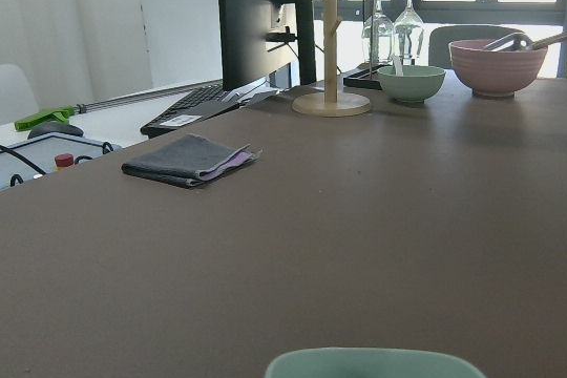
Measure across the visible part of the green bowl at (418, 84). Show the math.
Physical size ≈ 11.8 cm
Opposite edges: (380, 84), (442, 84)
Size in pixels = 442 - 380 = 62 px
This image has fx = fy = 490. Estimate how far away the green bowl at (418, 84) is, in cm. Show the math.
Depth = focal length × physical size / size in pixels = 490 × 11.8 / 62 = 93.3 cm
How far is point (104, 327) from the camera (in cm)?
33.8
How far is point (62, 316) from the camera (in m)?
0.349
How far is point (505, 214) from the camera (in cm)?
49.5
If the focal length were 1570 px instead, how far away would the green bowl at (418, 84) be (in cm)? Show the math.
Depth = focal length × physical size / size in pixels = 1570 × 11.8 / 62 = 298.8 cm
